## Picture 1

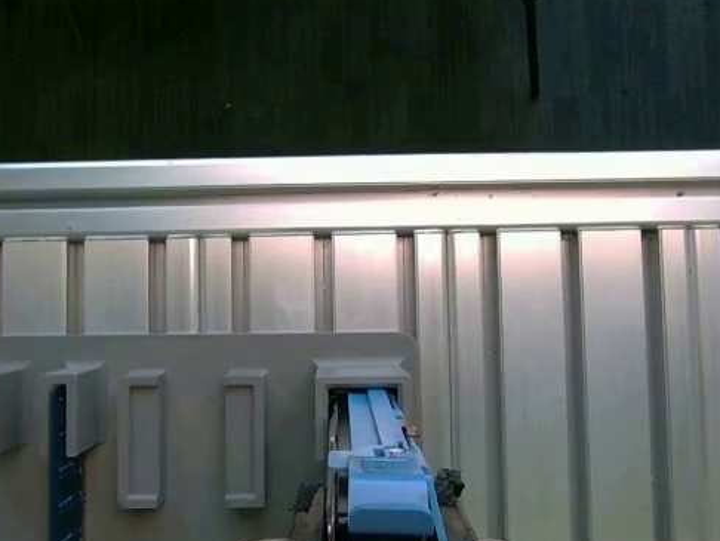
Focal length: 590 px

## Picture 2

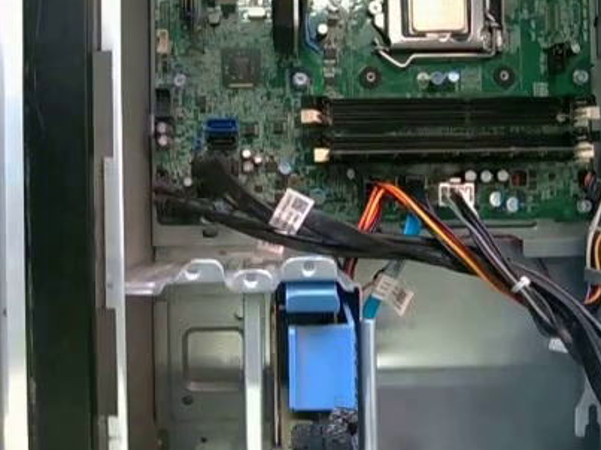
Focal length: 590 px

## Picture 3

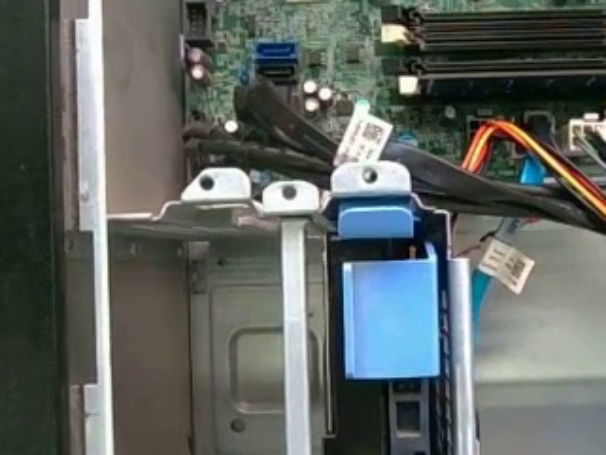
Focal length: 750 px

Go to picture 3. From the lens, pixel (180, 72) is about 12.3 in away.
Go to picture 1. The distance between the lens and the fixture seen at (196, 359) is 10.5 in.
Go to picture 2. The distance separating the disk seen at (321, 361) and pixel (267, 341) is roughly 0.7 in.
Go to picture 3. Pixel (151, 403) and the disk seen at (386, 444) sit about 4.7 in from each other.
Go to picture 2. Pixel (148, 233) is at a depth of 12.4 in.
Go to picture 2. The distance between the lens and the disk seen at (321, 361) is 7.4 in.
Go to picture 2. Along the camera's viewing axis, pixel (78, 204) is 6.6 in out.
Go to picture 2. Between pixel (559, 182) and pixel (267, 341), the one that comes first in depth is pixel (267, 341).
